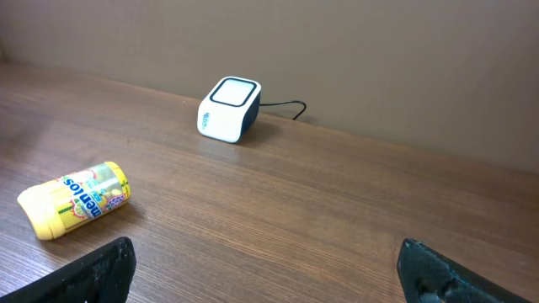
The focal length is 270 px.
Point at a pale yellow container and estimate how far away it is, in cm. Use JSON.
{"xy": [62, 203], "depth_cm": 27.3}
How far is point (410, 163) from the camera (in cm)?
51.1
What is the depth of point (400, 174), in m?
0.474
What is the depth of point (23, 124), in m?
0.491
